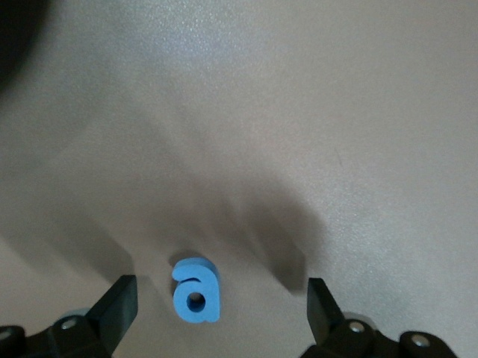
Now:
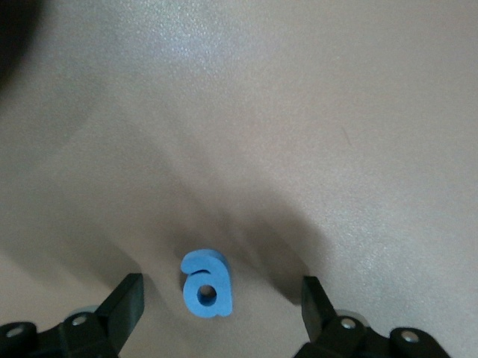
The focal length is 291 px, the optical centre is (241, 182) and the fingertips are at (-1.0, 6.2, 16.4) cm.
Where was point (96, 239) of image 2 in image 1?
[96, 233]
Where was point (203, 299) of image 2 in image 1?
[192, 305]
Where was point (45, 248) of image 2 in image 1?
[45, 239]
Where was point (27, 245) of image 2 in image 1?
[27, 236]
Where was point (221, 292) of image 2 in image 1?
[209, 299]
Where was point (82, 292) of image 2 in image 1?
[79, 284]
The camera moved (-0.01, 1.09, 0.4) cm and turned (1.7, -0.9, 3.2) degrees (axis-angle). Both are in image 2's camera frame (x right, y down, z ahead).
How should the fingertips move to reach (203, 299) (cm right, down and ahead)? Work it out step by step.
In image 1: (192, 305)
Lens distortion: small
Without the rotation = (192, 305) rotated by (-1.7, 0.9, -3.2) degrees = (203, 317)
Shift in y = 317 - 299 = 18 px
Pixels from centre = 317 - 182 = 135 px
Depth = (focal length * move down - pixels from centre * move ahead) / shift = (291 * 1.09 - 135 * 0.4) / 18 = (317.19 - 54) / 18 = 263.19 / 18 = 14.6 cm
Right of the camera = (x - centre x) * depth / focal length = (203 - 241) * 14.6 / 291 = -1.9 cm
Down from the camera = (y - centre y) * depth / focal length = (299 - 182) * 14.6 / 291 = 5.9 cm
From the fingertips = (right, down, depth) - fingertips = (-1.9, 5.9, 14.6) - (-1.0, 6.2, 16.4) = (-0.9, -0.3, -1.8) cm
Between the fingers? yes
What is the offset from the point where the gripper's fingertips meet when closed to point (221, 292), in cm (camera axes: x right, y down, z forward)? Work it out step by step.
In image 1: (209, 299)
Lens distortion: small
Without the rotation = (209, 299) rotated by (-1.7, 0.9, -3.2) degrees = (220, 310)
Shift in y = 310 - 292 = 18 px
Pixels from centre = 310 - 182 = 128 px
Depth = (focal length * move down - pixels from centre * move ahead) / shift = (291 * 1.09 - 128 * 0.4) / 18 = (317.19 - 51.2) / 18 = 265.99 / 18 = 14.8 cm
Right of the camera = (x - centre x) * depth / focal length = (221 - 241) * 14.8 / 291 = -1.0 cm
Down from the camera = (y - centre y) * depth / focal length = (292 - 182) * 14.8 / 291 = 5.6 cm
From the fingertips = (right, down, depth) - fingertips = (-1.0, 5.6, 14.8) - (-1.0, 6.2, 16.4) = (0.0, -0.6, -1.6) cm
Between the fingers? yes
